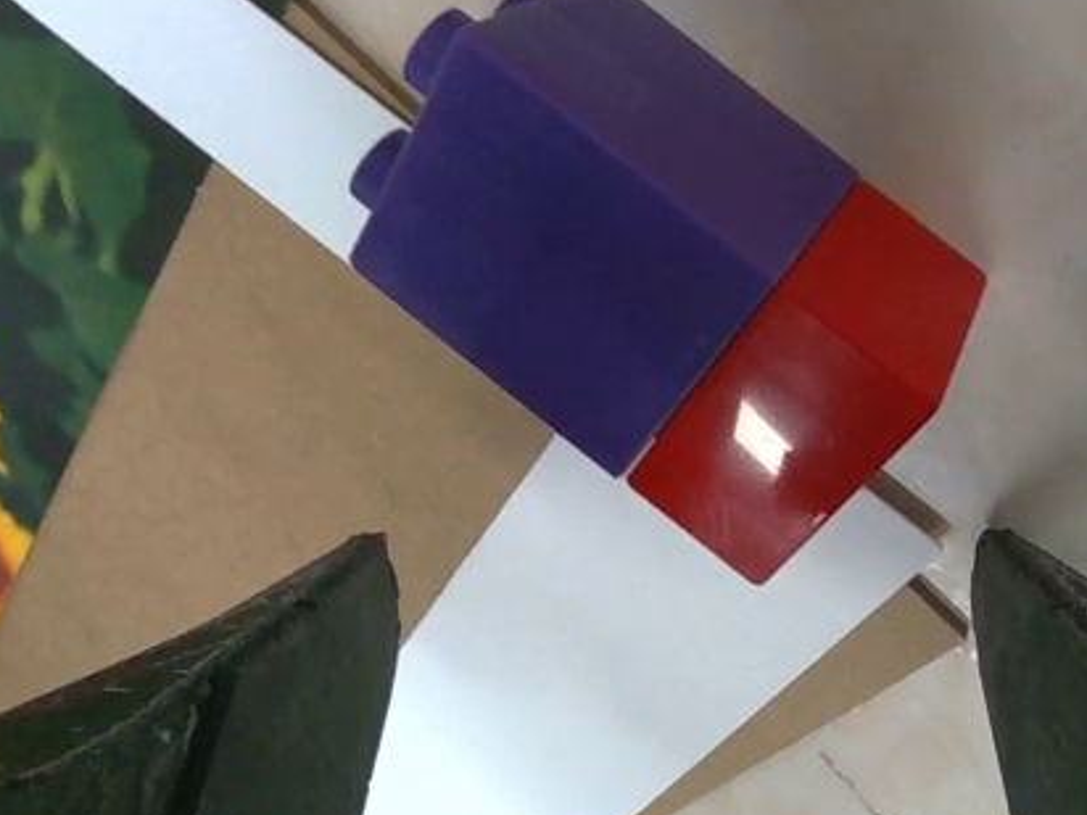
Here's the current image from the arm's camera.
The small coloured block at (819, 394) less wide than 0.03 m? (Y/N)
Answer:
Y
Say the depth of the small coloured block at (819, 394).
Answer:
roughly 0.11 m
